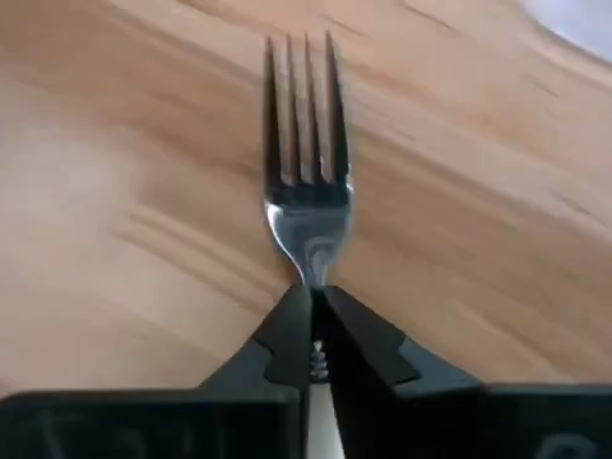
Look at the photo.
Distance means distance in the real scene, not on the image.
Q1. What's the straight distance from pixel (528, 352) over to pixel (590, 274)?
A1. 26mm

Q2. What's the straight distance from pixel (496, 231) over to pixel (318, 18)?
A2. 77mm

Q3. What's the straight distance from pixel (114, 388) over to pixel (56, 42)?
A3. 102mm

